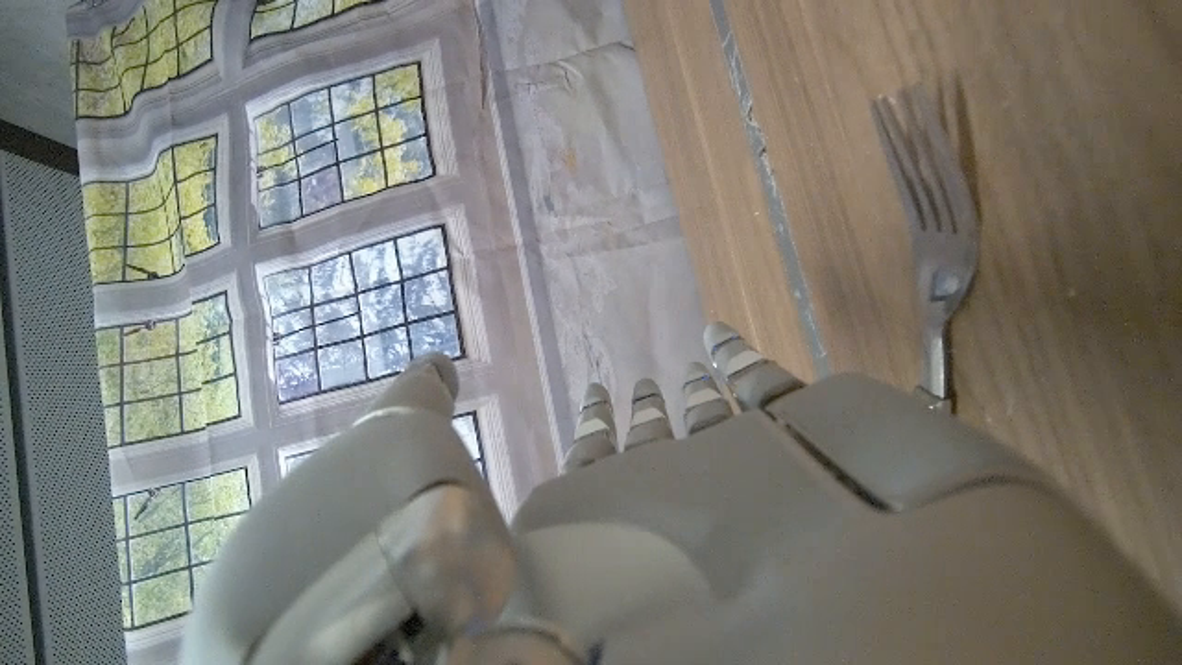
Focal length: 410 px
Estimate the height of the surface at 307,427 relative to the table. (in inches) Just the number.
20.7
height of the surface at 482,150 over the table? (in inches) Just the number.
8.8
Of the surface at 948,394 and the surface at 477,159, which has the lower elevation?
surface at 948,394
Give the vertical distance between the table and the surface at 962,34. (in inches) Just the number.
0.0
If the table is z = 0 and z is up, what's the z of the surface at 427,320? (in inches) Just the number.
13.3
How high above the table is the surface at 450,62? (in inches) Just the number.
9.5
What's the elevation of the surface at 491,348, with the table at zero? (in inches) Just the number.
10.3
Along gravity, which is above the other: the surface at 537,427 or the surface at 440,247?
surface at 440,247
